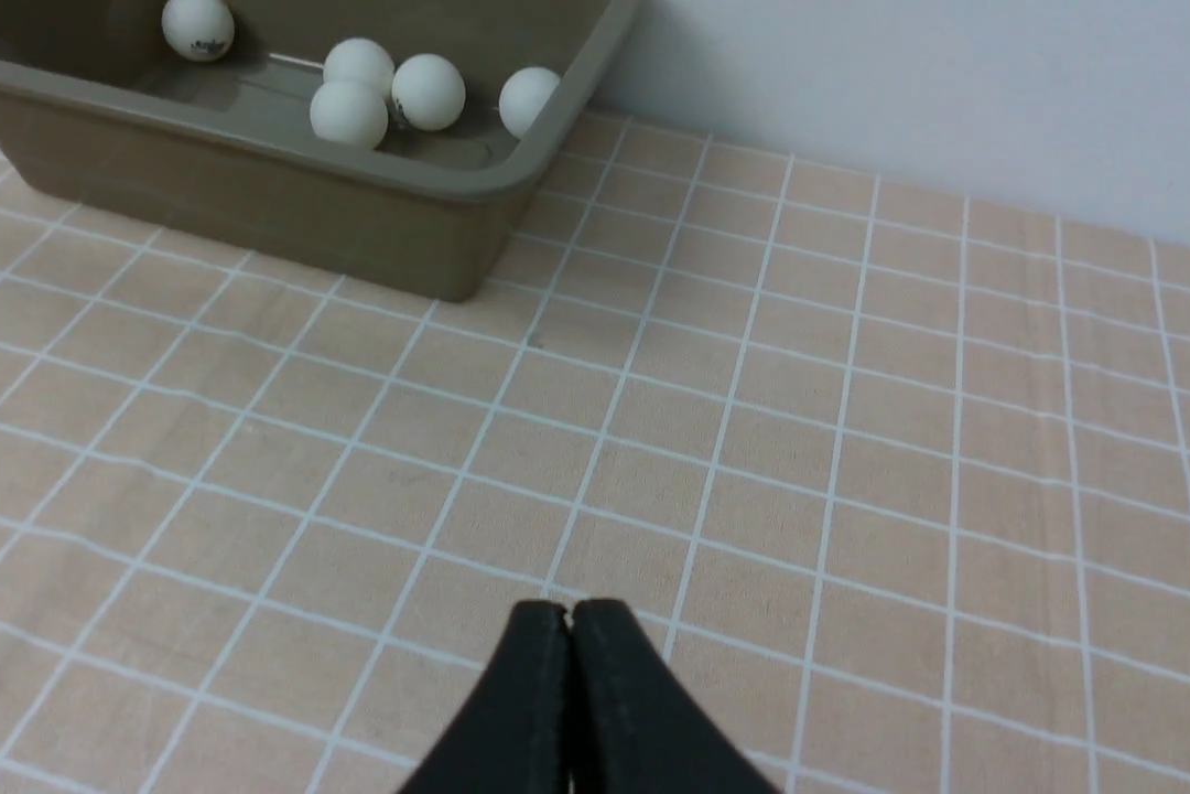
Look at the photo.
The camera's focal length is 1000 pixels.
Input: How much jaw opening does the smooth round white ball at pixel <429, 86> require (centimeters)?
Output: ~4.0 centimeters
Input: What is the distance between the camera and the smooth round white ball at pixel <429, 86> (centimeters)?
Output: ~53.9 centimeters
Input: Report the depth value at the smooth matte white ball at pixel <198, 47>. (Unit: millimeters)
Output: ~589 millimeters
